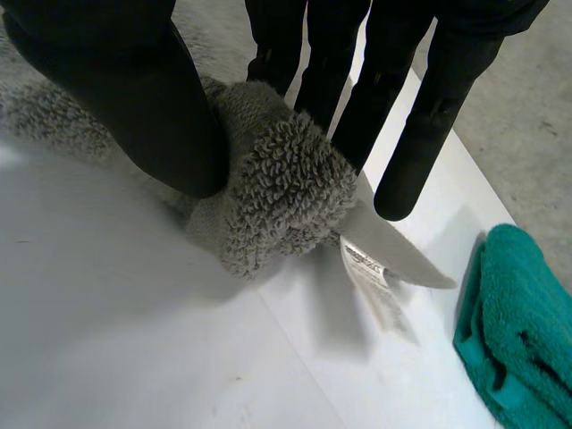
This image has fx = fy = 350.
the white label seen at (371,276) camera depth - 21.8 centimetres
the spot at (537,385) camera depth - 22.4 centimetres
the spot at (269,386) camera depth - 14.4 centimetres
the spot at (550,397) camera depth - 22.1 centimetres
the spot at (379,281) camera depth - 22.3 centimetres
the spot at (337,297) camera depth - 19.6 centimetres
